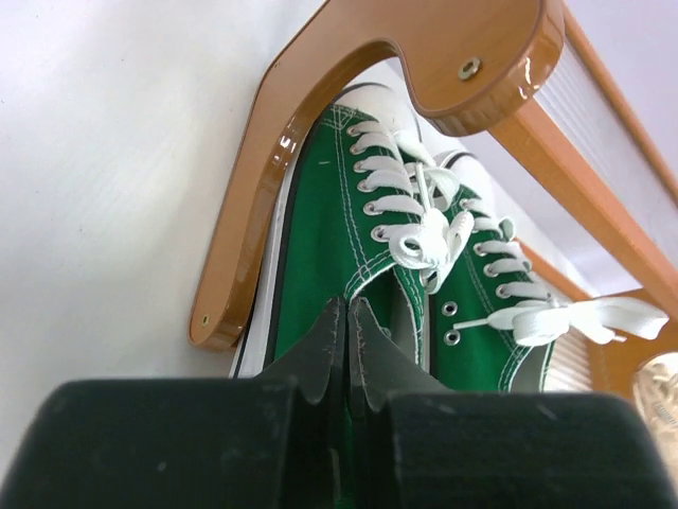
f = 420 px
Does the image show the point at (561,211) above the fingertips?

yes

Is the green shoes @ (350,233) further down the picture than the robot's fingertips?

no

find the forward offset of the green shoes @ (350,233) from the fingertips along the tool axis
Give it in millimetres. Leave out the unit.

29

